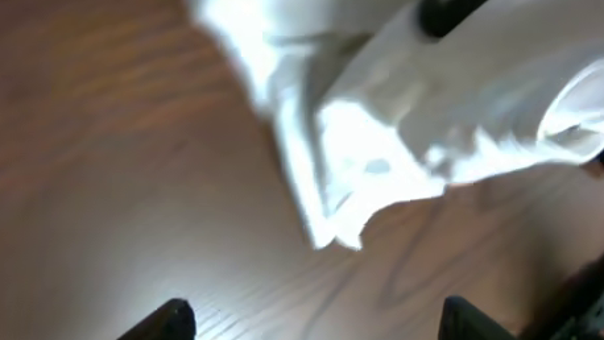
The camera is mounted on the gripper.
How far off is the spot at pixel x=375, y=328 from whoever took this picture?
382 mm
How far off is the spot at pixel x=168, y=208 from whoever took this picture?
302 mm
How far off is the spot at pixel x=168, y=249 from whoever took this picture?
303 mm
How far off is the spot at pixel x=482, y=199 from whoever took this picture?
427 mm
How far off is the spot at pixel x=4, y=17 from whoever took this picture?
256 mm
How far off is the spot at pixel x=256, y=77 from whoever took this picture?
316 mm
